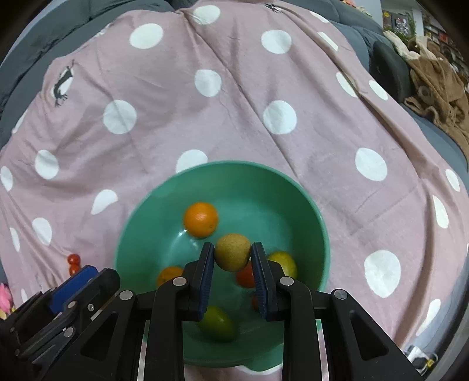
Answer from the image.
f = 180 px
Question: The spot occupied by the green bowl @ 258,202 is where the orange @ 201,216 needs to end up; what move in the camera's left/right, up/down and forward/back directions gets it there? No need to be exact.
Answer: 0.07m to the right, 0.02m up, 0.02m forward

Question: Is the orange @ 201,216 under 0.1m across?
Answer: Yes

